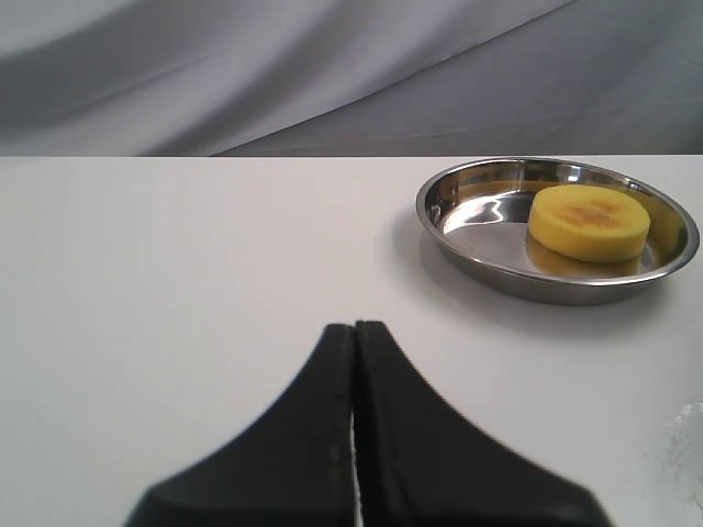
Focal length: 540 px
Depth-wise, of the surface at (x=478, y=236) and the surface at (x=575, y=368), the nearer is the surface at (x=575, y=368).
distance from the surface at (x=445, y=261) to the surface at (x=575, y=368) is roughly 14.1 centimetres
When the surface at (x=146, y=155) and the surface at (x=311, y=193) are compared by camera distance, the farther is the surface at (x=146, y=155).
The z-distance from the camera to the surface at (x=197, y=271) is 46.0 centimetres.
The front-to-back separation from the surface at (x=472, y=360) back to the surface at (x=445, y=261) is 9.9 centimetres.
